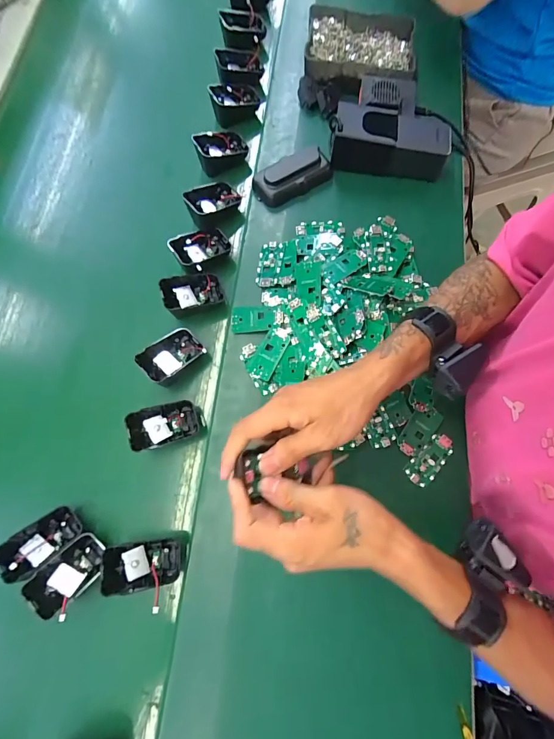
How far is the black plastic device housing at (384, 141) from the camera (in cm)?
49.3
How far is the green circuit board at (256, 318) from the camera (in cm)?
43.7
